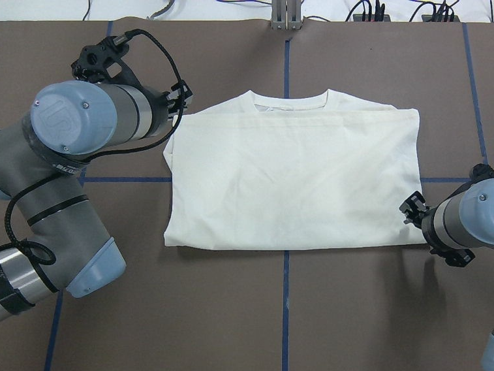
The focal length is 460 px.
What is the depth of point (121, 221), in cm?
86.3
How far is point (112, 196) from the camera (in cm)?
88.8
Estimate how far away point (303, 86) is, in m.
0.983
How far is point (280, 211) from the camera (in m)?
0.861
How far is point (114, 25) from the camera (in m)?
1.030
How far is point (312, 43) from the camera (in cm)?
102.5
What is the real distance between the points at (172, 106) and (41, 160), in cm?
22.2
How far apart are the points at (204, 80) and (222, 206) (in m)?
0.315
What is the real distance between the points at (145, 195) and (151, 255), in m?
0.123
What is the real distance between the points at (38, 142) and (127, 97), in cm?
11.7
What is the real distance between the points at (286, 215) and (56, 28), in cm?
70.2
